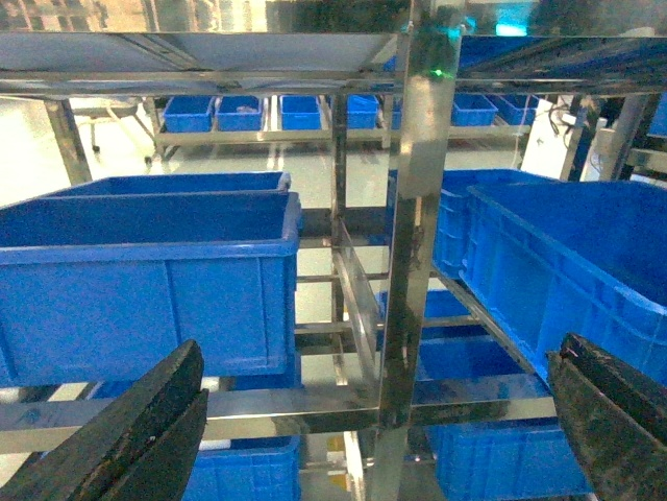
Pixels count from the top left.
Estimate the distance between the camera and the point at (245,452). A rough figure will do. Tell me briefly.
0.71 m or so.
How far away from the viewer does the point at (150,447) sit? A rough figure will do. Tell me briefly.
It's about 0.08 m away.
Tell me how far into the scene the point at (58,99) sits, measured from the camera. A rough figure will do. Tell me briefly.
Roughly 0.93 m from the viewpoint.
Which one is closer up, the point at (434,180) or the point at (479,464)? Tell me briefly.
The point at (434,180) is in front.
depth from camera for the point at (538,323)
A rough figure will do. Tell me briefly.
Close to 0.51 m.
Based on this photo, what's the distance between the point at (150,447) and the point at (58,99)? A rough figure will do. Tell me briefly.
Approximately 1.11 m.
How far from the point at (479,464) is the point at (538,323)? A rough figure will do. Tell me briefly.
That's roughly 0.39 m.
